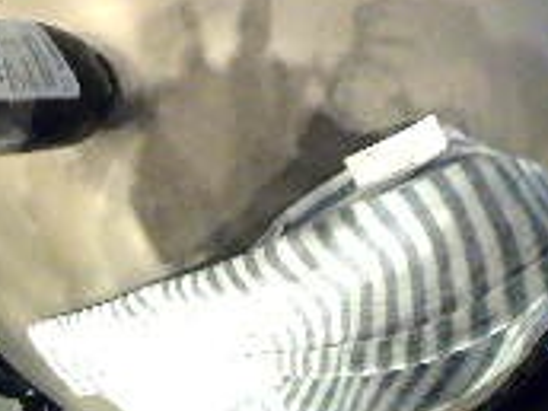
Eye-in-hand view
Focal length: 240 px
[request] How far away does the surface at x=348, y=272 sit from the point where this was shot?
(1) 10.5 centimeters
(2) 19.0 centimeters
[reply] (1)
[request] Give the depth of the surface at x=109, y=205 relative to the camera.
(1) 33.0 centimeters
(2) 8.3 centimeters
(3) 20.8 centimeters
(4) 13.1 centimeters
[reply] (4)
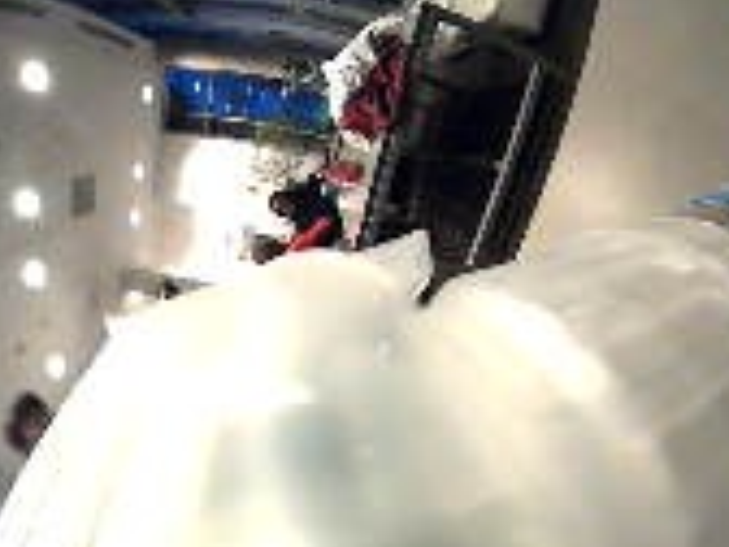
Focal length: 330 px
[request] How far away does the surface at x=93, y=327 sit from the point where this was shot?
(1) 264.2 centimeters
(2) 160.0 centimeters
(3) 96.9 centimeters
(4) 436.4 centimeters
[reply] (4)
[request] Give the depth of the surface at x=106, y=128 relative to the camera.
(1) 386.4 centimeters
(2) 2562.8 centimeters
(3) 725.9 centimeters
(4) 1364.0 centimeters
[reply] (1)
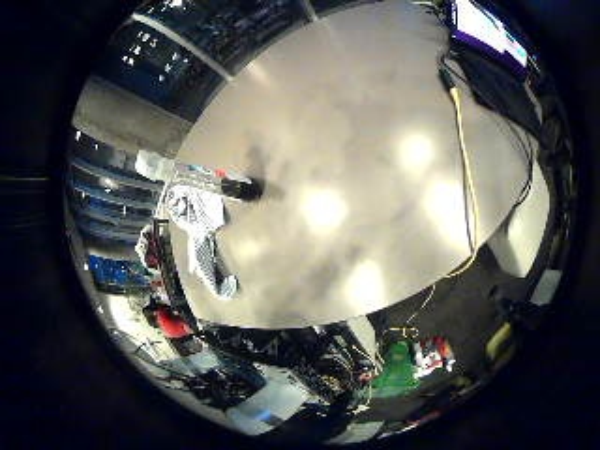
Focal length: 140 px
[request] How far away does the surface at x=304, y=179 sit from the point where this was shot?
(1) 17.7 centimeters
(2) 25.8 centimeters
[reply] (2)
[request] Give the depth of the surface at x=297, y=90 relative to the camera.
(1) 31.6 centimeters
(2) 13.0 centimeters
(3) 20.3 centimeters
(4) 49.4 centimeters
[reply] (1)
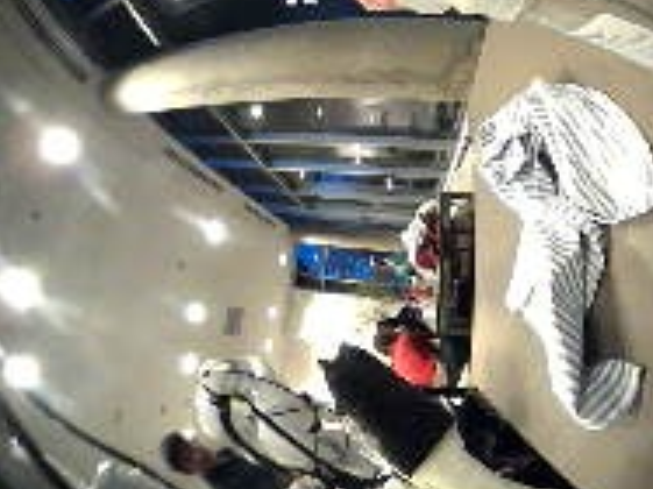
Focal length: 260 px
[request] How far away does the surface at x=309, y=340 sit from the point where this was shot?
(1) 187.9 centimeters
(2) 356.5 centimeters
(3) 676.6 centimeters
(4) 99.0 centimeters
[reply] (3)
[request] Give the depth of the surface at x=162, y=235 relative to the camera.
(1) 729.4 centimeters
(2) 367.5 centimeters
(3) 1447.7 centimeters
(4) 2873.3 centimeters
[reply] (2)
